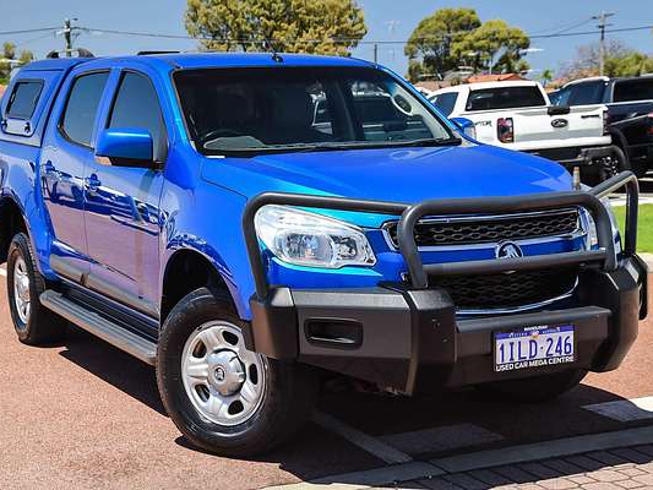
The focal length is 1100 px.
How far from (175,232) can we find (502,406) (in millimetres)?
2056

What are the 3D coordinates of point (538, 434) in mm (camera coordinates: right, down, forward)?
(1053, 941, 5464)

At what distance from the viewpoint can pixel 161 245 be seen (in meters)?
5.44

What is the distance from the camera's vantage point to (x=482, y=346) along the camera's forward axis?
4.51 meters

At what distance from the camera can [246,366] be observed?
16.3 feet

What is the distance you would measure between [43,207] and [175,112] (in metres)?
1.89

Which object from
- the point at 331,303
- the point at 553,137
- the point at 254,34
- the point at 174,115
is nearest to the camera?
the point at 331,303

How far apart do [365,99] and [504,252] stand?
1979mm

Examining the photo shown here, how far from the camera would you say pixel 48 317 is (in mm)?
7512

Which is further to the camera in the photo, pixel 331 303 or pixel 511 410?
pixel 511 410

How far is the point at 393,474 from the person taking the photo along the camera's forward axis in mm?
4826

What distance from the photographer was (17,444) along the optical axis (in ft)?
17.6

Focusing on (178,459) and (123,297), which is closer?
(178,459)

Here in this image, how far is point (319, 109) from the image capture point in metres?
6.17

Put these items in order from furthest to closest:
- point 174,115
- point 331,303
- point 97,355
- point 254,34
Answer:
point 254,34, point 97,355, point 174,115, point 331,303

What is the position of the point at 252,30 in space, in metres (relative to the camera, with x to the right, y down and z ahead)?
(-5.16, -15.10, 77.09)

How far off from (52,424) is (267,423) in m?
1.47

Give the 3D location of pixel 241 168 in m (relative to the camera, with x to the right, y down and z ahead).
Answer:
(-0.39, -0.35, 5.08)

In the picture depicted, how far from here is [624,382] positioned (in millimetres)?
6409

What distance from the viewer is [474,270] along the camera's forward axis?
4.51 meters

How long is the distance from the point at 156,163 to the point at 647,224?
8925 millimetres

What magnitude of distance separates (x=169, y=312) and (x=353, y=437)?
43.0 inches

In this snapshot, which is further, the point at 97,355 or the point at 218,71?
the point at 97,355
